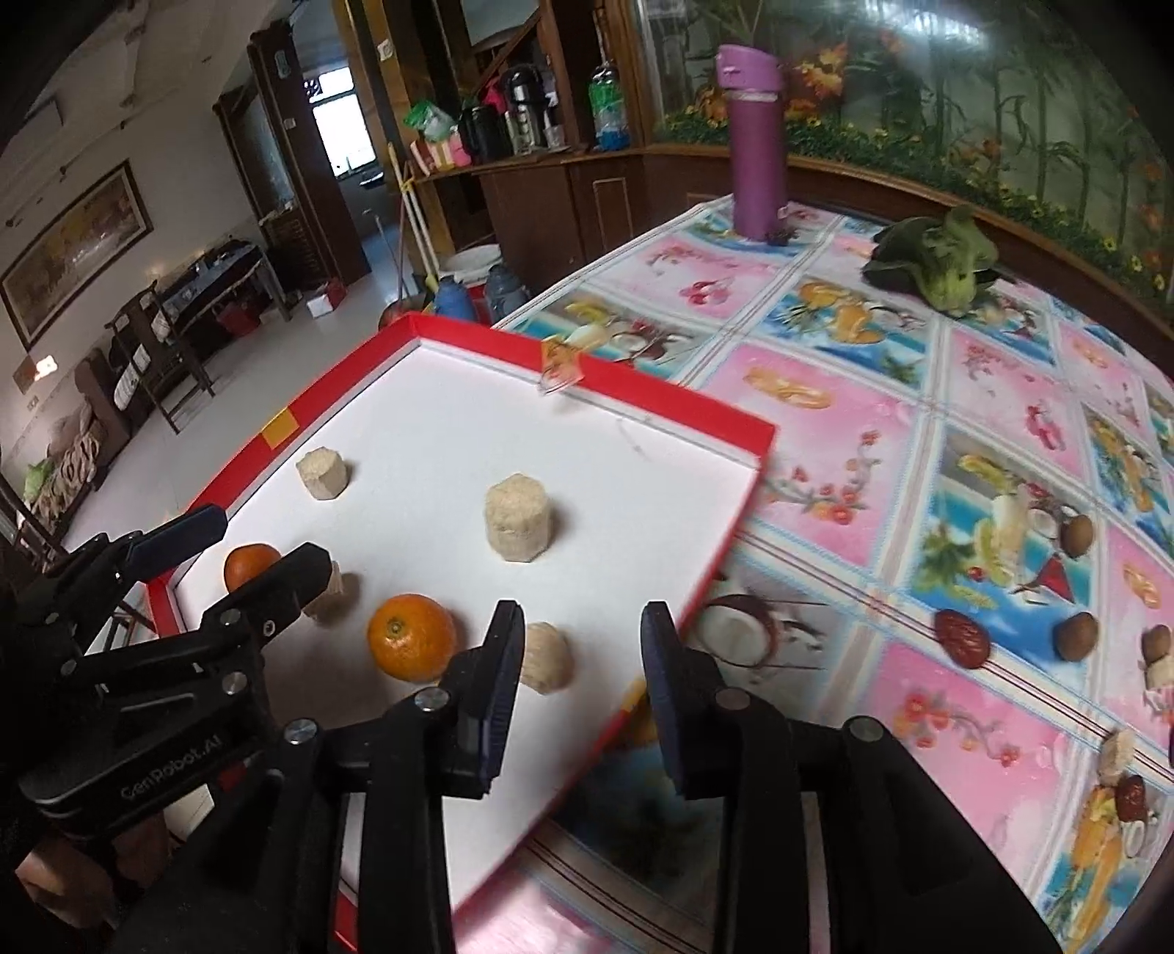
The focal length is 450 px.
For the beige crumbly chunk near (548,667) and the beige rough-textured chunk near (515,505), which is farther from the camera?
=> beige rough-textured chunk
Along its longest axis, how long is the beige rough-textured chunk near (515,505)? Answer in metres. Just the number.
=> 0.035
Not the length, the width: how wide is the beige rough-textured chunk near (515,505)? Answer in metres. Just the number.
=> 0.025
